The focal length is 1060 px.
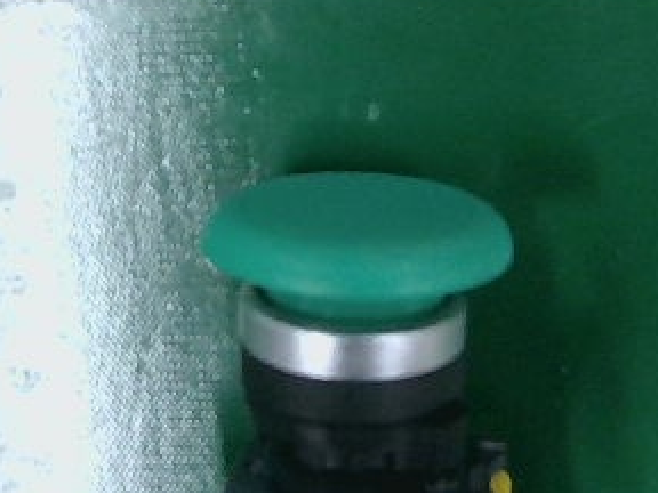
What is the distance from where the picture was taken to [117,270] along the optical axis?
15.6 cm

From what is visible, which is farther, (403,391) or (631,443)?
(631,443)

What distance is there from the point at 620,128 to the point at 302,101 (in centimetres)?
4.3

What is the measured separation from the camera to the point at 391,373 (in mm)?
129

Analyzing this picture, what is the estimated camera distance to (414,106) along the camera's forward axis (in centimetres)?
14.5

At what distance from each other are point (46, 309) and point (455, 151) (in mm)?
65

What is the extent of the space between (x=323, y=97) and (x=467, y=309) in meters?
0.036

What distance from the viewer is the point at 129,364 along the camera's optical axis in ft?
0.521

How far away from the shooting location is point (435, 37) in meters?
0.143

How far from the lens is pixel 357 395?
12.9cm

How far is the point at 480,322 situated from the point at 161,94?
5.6cm

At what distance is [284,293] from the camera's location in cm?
13.3

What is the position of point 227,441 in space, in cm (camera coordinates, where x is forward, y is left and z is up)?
(15.9, 1.5, -2.9)

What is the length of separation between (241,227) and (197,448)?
4.2cm

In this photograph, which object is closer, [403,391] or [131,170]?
[403,391]

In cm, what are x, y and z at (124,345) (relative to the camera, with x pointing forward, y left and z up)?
(15.8, 3.0, -1.5)

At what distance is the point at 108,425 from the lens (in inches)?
6.34

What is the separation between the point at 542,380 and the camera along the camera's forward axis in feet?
0.495

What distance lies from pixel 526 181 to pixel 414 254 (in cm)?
2.6

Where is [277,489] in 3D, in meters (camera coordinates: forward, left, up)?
(0.136, 0.007, -0.031)
